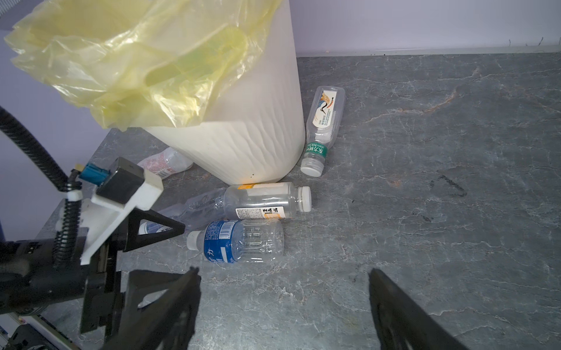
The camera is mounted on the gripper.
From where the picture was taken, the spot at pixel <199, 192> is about 43.0 centimetres away.
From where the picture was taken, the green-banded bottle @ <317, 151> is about 35.1 centimetres away.
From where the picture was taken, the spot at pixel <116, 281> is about 20.2 centimetres away.
